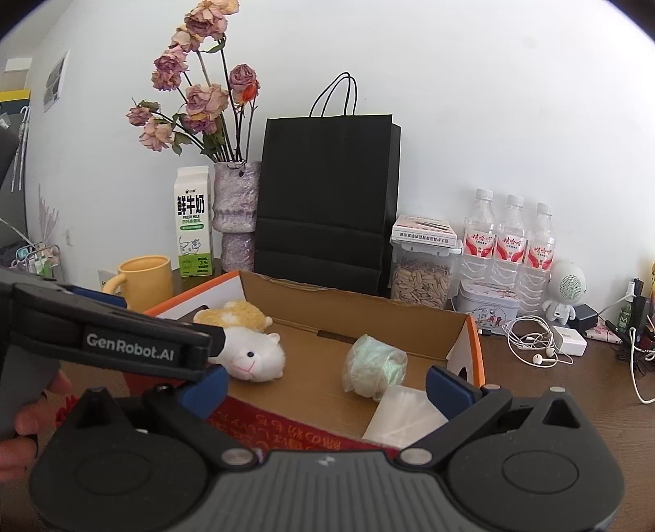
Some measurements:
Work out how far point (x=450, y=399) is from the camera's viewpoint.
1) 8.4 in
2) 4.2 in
2) 4.2 in
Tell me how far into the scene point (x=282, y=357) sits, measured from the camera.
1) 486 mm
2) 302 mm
2) 302 mm
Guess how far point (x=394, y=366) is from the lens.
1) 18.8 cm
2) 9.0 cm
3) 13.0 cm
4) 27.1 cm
4) 27.1 cm
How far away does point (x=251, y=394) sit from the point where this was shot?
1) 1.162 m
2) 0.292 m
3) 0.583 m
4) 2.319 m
2) 0.292 m
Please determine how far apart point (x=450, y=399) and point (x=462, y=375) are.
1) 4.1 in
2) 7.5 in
2) 7.5 in
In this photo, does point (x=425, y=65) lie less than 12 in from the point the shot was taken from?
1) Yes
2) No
2) No
